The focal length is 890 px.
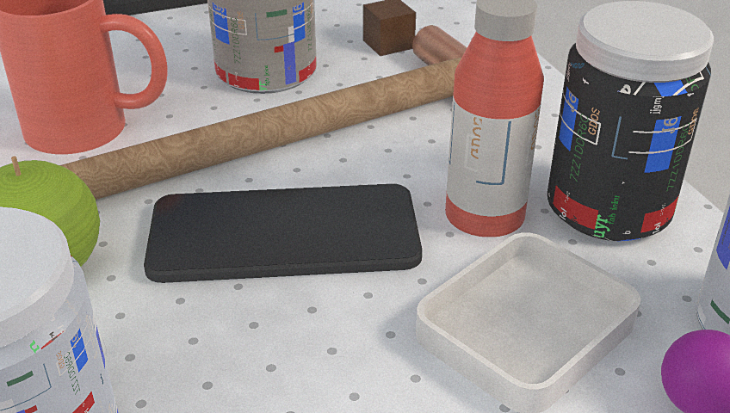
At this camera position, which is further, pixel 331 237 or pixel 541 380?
pixel 331 237

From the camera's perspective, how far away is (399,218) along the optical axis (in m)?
0.504

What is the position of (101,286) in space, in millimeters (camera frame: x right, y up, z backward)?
(-139, -42, -471)

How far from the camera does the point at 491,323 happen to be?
1.460 feet

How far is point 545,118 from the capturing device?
1.990 ft

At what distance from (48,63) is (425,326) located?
0.920 feet

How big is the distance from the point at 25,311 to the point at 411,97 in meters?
0.342

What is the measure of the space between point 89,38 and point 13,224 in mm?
223

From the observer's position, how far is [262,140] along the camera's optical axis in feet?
1.828

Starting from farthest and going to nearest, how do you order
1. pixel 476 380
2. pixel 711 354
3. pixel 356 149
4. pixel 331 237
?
pixel 356 149 → pixel 331 237 → pixel 476 380 → pixel 711 354

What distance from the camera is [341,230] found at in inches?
19.51

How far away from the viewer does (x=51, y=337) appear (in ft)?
1.060

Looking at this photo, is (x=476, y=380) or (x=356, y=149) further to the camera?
(x=356, y=149)

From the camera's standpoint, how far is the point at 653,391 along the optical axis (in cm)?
41.3

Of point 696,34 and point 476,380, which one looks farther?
point 696,34

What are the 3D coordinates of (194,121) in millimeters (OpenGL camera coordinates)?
(-115, 57, -602)

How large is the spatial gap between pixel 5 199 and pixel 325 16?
365mm

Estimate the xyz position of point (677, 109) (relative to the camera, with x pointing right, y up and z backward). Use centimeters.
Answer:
(15.6, 4.8, -44.6)

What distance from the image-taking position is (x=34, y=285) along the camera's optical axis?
1.041ft

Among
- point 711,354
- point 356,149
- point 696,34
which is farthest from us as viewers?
point 356,149

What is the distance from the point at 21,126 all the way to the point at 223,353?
24.0 cm

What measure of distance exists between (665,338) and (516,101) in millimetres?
139

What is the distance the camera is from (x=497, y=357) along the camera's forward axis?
1.399 feet
